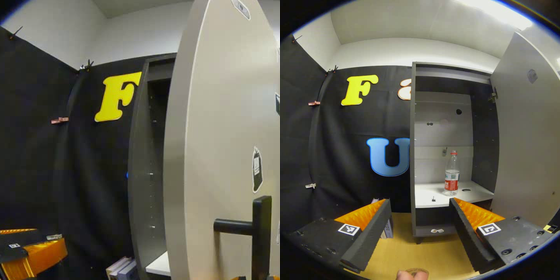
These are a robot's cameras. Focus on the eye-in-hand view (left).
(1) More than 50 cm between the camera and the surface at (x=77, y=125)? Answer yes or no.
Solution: Yes.
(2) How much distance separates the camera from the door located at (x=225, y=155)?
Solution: 14.7 cm.
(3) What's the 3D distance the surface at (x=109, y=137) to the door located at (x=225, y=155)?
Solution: 91.9 cm.
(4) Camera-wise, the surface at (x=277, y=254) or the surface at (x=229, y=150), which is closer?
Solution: The surface at (x=229, y=150).
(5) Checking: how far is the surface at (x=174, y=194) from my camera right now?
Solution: 11.2 cm.
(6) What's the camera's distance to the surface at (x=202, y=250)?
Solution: 11.1 cm.
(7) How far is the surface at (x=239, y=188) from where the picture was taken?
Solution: 15.8 cm.
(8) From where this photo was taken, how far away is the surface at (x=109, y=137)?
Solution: 104.0 cm.
